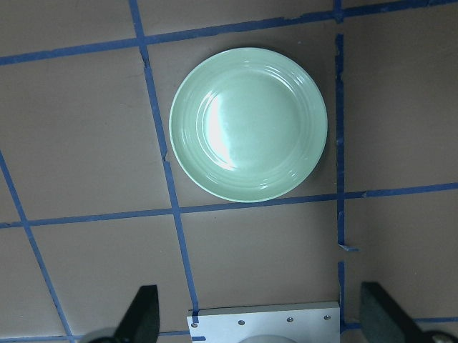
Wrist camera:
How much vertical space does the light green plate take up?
1.5 centimetres.
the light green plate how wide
20.2 centimetres.
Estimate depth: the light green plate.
43.7 centimetres.
